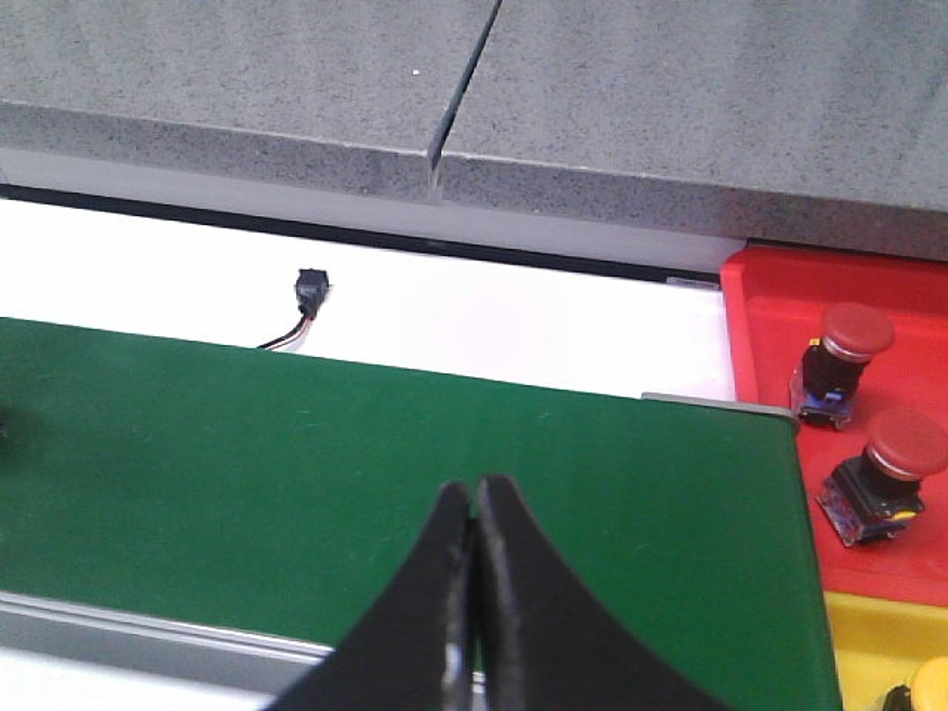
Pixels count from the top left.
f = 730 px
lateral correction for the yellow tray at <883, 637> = Right.
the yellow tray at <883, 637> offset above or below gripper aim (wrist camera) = 18.7 cm down.
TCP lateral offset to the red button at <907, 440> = 20.5 cm to the right.
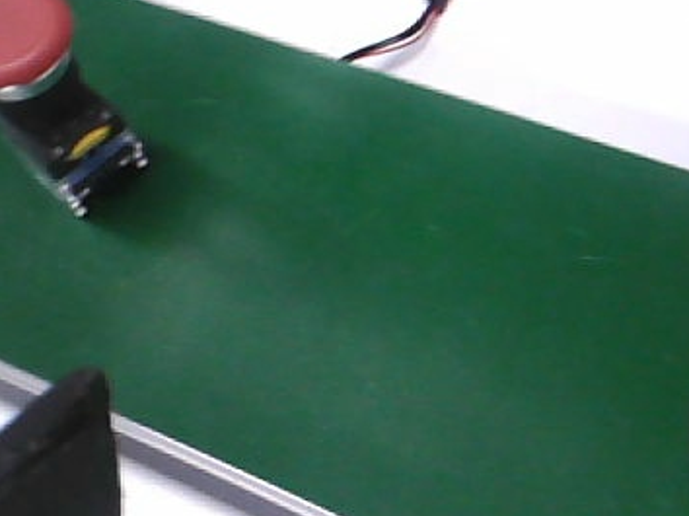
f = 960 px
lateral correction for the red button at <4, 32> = Left.
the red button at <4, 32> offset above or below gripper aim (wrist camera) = 1.4 cm up.
